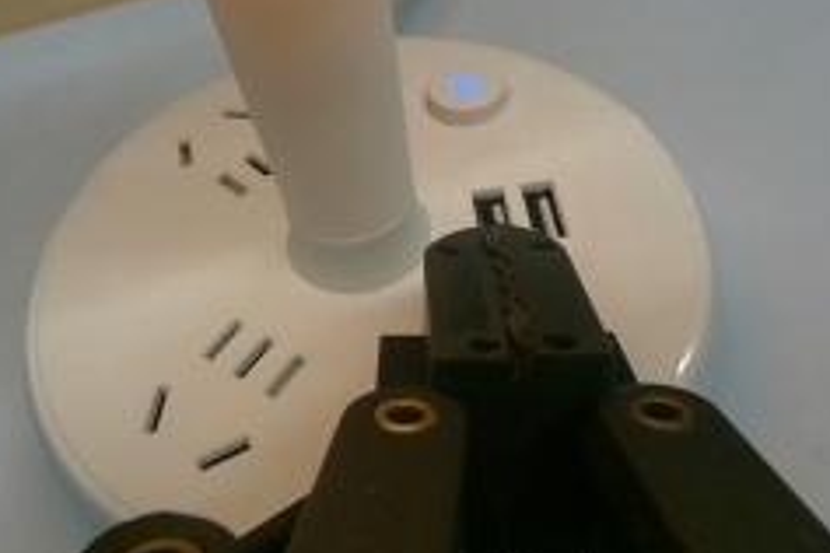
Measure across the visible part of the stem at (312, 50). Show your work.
Actual size ≈ 2.2 cm
Endpoints: (235, 78), (394, 22)
Size in pixels = √((394 − 235)² + (78 − 22)²) = 169 px
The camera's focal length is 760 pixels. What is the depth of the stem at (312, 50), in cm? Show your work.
Depth = focal length × actual size ÷ size in pixels = 760 × 2.2 ÷ 169 = 9.9 cm
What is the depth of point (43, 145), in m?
0.203
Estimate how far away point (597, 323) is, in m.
0.083
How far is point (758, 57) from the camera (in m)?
0.195
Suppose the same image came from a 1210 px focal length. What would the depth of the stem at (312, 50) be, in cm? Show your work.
Depth = focal length × actual size ÷ size in pixels = 1210 × 2.2 ÷ 169 = 15.8 cm
